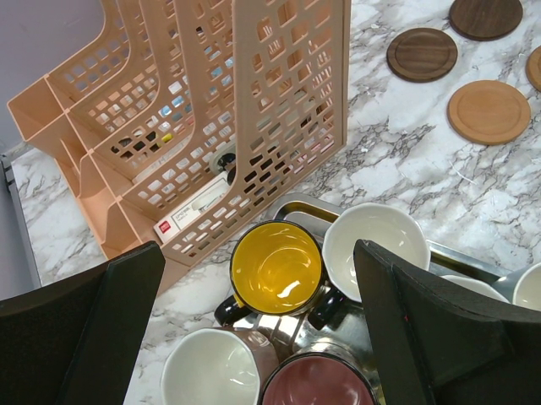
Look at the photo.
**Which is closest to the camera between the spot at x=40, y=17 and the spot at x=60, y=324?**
spot at x=60, y=324

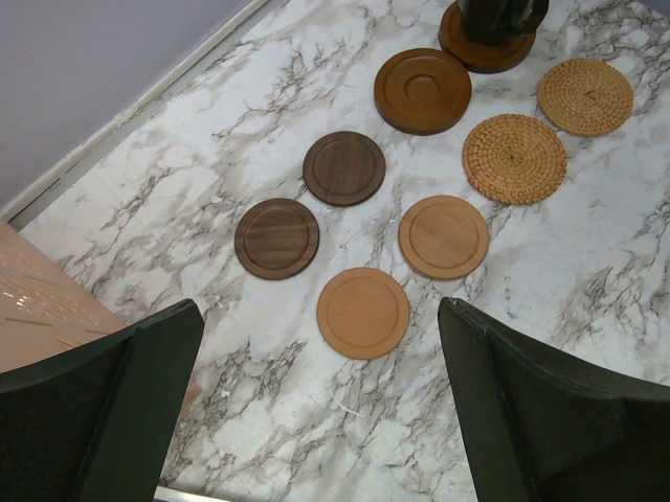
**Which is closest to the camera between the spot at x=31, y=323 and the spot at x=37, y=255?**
spot at x=31, y=323

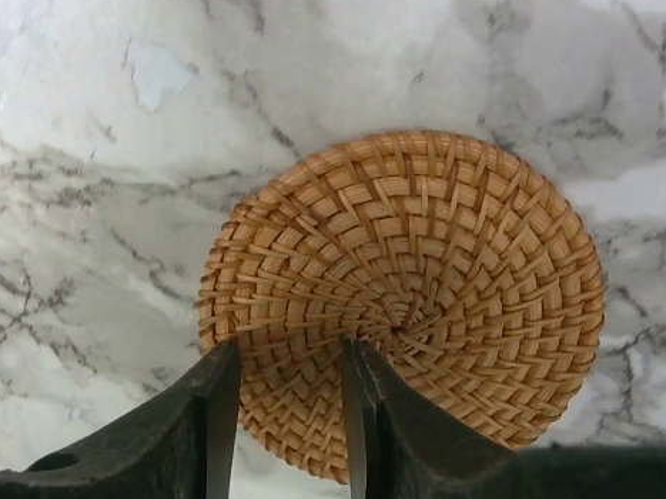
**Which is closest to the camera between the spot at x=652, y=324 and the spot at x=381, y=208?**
spot at x=381, y=208

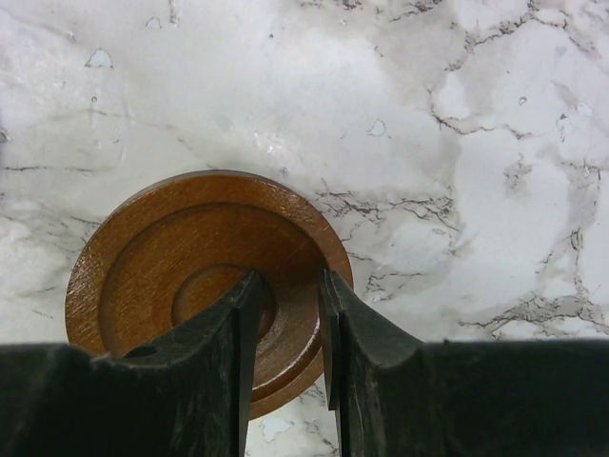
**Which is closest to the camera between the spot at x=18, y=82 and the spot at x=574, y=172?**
spot at x=18, y=82

